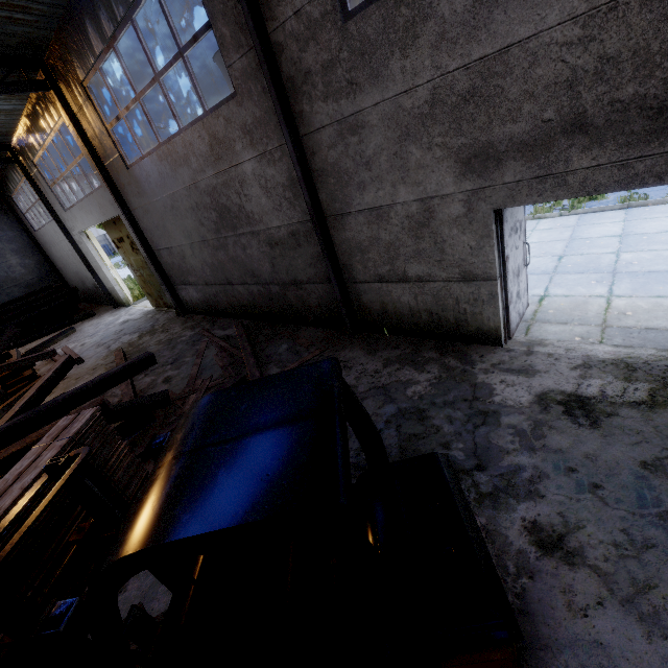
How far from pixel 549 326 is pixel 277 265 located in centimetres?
561

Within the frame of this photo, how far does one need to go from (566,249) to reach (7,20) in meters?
13.5

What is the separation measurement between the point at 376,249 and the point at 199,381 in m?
4.79

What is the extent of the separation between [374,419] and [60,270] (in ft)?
83.3

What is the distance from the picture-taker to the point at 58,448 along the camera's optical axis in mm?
2781

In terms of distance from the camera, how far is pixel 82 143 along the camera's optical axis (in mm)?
9734

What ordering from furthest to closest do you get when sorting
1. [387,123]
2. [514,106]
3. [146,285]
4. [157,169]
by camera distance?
[146,285] → [157,169] → [387,123] → [514,106]

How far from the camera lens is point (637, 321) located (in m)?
5.12

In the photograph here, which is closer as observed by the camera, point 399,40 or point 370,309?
point 399,40

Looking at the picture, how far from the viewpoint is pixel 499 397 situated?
4535mm

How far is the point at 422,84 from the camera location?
411cm

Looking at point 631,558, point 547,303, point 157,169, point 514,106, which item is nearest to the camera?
point 631,558

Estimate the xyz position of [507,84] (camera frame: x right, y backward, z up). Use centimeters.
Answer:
(189, -364, 272)

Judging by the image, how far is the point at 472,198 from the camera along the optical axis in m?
4.48

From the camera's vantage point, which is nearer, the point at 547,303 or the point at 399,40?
the point at 399,40

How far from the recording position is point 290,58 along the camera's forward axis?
16.2 feet

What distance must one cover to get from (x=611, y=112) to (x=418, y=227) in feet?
7.93

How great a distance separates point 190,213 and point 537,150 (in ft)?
26.1

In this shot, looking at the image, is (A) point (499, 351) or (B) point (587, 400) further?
(A) point (499, 351)

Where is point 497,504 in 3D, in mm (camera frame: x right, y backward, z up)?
(1638, -3350, -1711)

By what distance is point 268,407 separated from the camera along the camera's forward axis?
185 cm

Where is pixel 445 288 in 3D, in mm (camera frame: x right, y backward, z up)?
(1817, -5461, 742)

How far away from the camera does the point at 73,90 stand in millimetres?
8953
